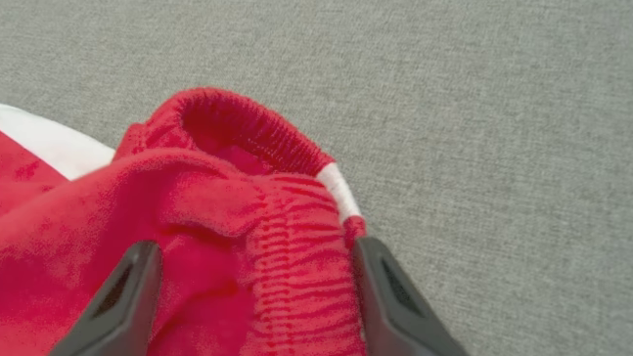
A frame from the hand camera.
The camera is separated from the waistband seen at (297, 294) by 9.9 centimetres.
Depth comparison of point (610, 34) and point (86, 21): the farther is point (86, 21).
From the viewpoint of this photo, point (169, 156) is 11.1 centimetres away.
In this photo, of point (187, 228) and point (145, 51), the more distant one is point (145, 51).
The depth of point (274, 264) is 10.2 centimetres.
